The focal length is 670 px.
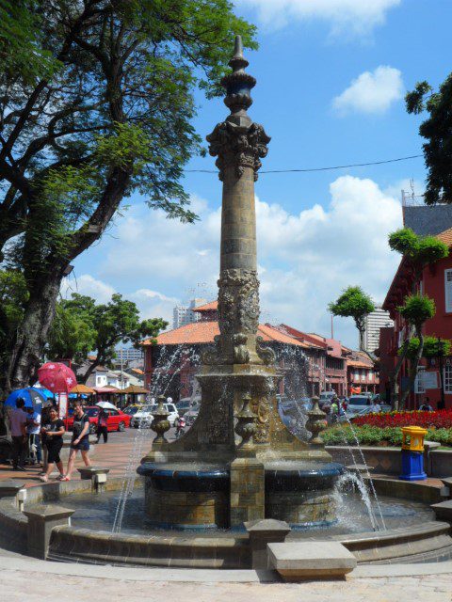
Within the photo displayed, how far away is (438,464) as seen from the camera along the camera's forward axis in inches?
621

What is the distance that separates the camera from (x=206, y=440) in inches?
427

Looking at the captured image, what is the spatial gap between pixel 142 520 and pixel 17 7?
31.9 feet

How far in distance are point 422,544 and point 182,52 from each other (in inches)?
733

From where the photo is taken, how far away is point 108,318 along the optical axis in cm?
5403

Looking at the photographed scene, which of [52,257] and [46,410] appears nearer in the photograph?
[46,410]

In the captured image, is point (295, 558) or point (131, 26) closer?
point (295, 558)

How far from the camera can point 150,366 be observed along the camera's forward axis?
75.1 m

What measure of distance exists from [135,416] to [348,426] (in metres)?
27.2

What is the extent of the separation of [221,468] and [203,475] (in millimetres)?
401

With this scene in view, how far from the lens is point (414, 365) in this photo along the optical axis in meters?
28.7

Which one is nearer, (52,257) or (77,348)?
(52,257)

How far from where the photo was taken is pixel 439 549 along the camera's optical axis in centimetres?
812

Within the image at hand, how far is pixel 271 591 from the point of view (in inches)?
230

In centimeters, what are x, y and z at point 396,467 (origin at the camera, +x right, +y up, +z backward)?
(420, -411, -1656)

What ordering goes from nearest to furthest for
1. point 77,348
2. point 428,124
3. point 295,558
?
point 295,558 < point 428,124 < point 77,348

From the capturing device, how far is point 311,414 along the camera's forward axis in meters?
11.4

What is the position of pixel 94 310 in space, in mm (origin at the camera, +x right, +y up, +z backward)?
(-10655, -802, -54688)

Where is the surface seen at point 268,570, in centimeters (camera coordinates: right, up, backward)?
(40, -254, -636)

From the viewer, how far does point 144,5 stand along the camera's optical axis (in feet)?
60.6

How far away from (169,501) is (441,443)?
10.4m

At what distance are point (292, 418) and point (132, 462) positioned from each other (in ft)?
31.5

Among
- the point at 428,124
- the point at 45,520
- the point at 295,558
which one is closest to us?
the point at 295,558
